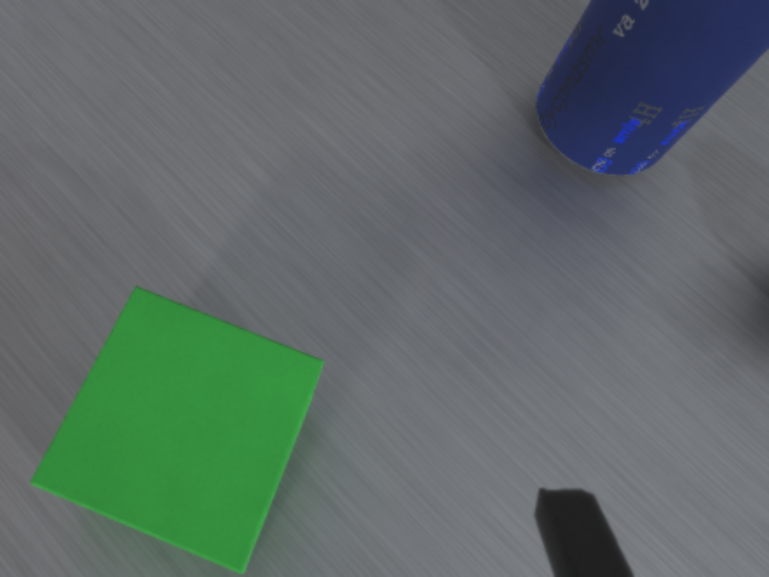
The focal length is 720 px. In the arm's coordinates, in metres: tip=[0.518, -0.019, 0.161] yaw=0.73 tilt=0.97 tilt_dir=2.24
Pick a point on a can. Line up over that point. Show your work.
Can: pixel (660, 37)
Going straight down, the gripper lands at: (247, 541)
Error right in the image ≈ 0.117 m
Error up in the image ≈ 0.130 m
Image right, in the arm's axes = (cos(yaw), sin(yaw)) = (cos(0.73), sin(0.73)) = (0.745, 0.667)
Image up, in the arm's axes = (-sin(yaw), cos(yaw)) = (-0.667, 0.745)
Move = error right × image right + error up × image up = 0.117 × (0.745, 0.667) + 0.130 × (-0.667, 0.745) = (0.000, 0.175) m
Target = tip + move = (0.518, -0.019) + (0.000, 0.175) = (0.518, 0.156) m
Length of the move = √(0.000² + 0.175²) = 0.175 m
Already lined up (within 0.02 m)? 0.175 ≥ 0.02, so no
